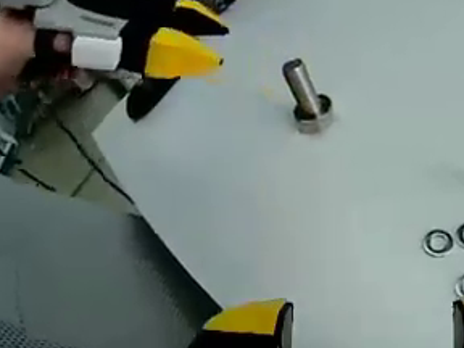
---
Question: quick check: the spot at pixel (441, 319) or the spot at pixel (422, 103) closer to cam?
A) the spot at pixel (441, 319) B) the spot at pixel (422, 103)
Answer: A

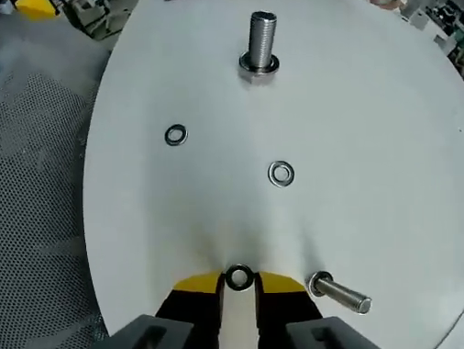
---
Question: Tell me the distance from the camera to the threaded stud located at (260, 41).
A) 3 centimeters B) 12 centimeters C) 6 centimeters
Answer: B

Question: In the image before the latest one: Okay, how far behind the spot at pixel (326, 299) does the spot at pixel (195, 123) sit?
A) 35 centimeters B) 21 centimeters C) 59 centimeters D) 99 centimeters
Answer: B

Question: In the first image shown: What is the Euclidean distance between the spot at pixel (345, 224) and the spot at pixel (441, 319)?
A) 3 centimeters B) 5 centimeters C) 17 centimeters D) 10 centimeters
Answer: D

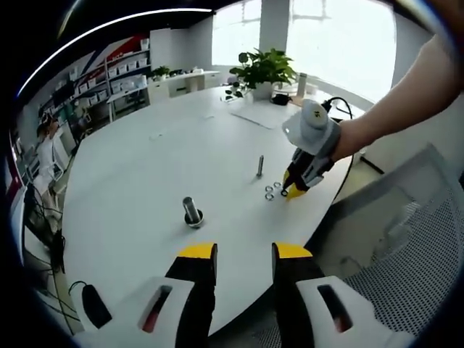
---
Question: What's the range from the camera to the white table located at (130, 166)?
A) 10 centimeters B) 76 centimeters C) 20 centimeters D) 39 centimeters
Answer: D

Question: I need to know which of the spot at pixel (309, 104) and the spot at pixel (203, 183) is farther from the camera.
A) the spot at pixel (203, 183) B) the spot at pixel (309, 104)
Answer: A

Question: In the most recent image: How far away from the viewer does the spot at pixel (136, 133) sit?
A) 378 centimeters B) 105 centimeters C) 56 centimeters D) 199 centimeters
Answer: C

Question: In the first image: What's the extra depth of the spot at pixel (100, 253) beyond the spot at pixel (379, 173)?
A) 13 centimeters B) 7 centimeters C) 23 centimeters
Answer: B

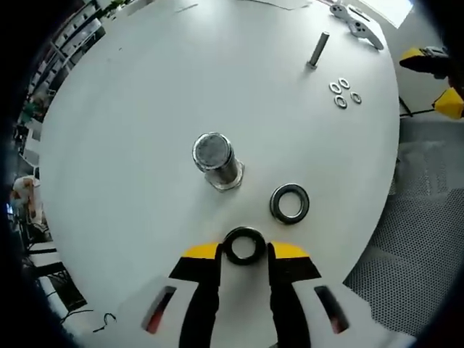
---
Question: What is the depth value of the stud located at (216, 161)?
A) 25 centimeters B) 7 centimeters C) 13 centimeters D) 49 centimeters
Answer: B

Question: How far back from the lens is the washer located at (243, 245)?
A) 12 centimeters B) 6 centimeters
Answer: A

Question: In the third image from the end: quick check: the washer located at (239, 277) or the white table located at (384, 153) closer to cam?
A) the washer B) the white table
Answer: A

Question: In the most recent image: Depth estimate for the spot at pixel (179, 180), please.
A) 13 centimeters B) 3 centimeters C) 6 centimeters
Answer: A

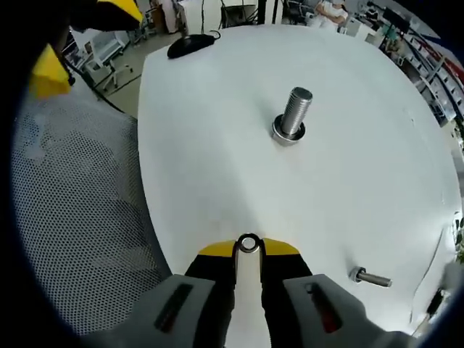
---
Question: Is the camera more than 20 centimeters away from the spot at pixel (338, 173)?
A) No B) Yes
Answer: A

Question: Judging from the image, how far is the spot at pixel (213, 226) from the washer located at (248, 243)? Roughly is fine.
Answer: 4 centimeters

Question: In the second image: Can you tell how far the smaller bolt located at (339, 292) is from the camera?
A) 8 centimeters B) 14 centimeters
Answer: A

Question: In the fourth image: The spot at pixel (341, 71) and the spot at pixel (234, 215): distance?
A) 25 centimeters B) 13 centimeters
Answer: A

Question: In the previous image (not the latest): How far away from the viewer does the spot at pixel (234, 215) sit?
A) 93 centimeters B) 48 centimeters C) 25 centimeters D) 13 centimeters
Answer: D

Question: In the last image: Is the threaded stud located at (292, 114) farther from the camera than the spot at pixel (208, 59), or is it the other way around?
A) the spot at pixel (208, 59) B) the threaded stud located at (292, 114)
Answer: A

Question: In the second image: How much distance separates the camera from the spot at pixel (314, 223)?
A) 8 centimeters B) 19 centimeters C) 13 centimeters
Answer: C

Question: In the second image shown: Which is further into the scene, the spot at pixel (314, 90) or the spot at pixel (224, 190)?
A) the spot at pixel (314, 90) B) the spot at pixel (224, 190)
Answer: A

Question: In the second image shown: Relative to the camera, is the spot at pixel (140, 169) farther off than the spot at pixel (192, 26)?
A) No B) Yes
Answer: A

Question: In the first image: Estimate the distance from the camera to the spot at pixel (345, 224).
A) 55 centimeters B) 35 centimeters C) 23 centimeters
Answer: C

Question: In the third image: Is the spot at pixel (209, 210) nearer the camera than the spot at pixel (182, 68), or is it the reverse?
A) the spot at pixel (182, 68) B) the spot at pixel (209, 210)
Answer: B

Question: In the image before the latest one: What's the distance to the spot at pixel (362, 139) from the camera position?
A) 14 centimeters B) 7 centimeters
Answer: A

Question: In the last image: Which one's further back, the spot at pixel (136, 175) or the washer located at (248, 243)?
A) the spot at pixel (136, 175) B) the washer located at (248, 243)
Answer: A

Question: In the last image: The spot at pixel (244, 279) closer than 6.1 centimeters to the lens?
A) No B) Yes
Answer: A

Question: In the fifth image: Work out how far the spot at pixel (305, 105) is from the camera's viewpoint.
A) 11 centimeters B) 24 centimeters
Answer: A

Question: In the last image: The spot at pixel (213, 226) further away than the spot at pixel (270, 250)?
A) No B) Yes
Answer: B

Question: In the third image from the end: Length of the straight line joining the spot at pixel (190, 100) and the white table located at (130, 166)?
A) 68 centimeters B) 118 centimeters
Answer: A

